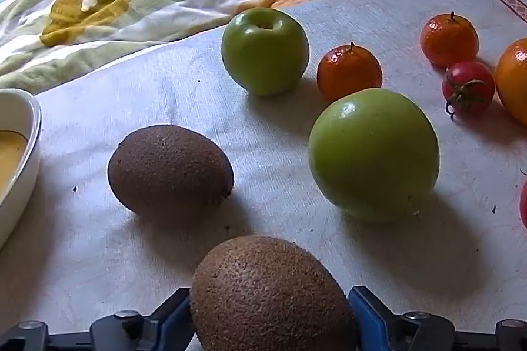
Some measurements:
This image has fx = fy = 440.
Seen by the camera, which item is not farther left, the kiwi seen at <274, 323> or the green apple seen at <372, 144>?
the green apple
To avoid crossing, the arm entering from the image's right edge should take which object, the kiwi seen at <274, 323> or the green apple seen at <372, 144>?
the green apple
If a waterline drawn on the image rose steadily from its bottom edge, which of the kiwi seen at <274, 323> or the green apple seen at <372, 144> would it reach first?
the kiwi
